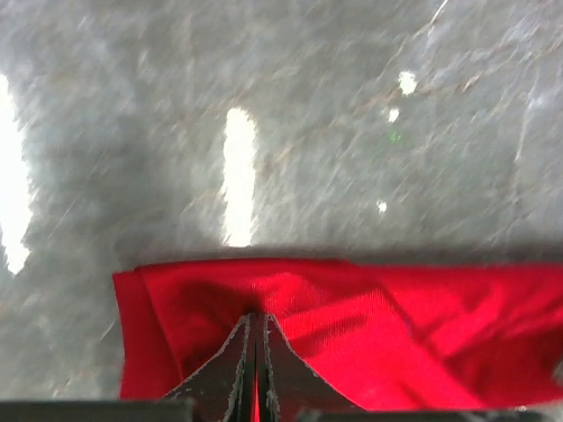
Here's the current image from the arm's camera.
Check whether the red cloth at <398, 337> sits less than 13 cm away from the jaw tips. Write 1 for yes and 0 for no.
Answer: 1
